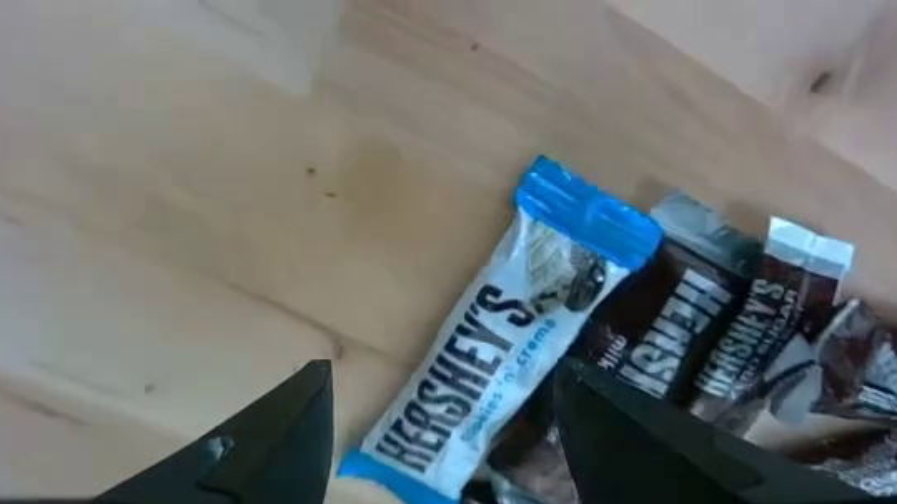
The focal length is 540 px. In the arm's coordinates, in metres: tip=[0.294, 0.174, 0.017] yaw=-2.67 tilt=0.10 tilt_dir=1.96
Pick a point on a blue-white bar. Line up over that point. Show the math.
Blue-white bar: pixel (498, 370)
Spot straight below the gripper: (456, 351)
Gap right in the picture ≈ 0.010 m
Gap up in the picture ≈ -0.004 m
Picture right, in the arm's axes = (cos(yaw), sin(yaw)) = (cos(-2.67), sin(-2.67)) = (-0.891, -0.454)
Picture up, in the arm's axes = (-sin(yaw), cos(yaw)) = (0.454, -0.891)
Move = gap right × picture right + gap up × picture up = 0.010 × (-0.891, -0.454) + (-0.004) × (0.454, -0.891) = (-0.011, -0.001) m
Goal = tip + move = (0.294, 0.174) + (-0.011, -0.001) = (0.283, 0.173) m
Distance to move = √((-0.011)² + (-0.001)²) = 0.011 m
Lined up before moving (within 0.02 m)? 0.011 < 0.02, so yes
